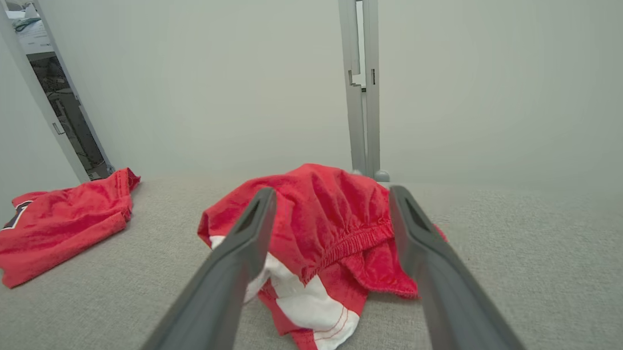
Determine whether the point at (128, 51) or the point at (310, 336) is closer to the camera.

The point at (310, 336).

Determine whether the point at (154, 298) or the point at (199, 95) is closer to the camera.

The point at (154, 298).

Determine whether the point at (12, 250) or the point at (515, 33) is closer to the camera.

The point at (12, 250).

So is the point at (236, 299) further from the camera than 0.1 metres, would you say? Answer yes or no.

No.

